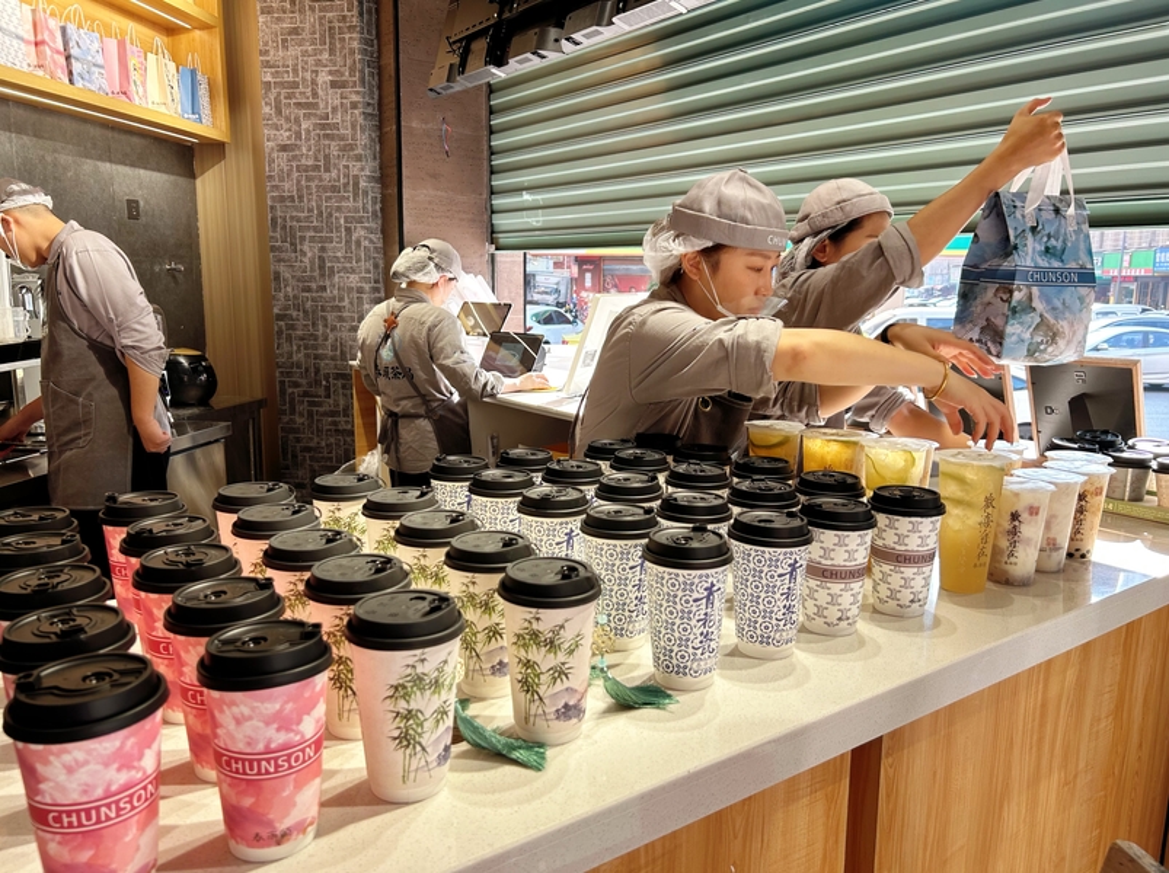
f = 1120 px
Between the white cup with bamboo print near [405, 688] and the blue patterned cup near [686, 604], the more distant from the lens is the blue patterned cup.
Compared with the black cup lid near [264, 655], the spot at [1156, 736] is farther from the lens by eighty-three centimetres.
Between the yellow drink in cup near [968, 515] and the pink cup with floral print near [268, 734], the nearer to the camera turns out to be the pink cup with floral print.
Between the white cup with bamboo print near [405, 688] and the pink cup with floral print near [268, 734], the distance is ten centimetres.
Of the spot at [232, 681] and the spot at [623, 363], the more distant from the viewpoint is the spot at [623, 363].
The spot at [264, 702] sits seventy-seven centimetres from the camera.
